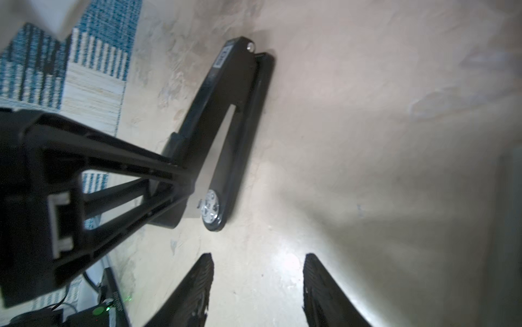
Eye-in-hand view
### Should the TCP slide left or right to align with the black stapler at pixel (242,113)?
I'm going with left.

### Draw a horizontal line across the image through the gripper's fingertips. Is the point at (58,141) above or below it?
In the image, the point at (58,141) is above the gripper's fingertips.

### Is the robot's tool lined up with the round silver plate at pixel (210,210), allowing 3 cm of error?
no

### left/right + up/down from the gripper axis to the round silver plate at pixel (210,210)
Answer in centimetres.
You'd move 4.3 cm left and 2.9 cm down.

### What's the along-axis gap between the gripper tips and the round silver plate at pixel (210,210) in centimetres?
7.3 cm in the pointing direction.

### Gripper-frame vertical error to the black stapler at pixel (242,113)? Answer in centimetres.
It's 5.1 cm up.

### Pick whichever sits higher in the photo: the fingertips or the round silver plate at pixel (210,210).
The round silver plate at pixel (210,210) is higher in the photo.

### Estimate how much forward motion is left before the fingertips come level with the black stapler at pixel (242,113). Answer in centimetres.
9.5 cm.

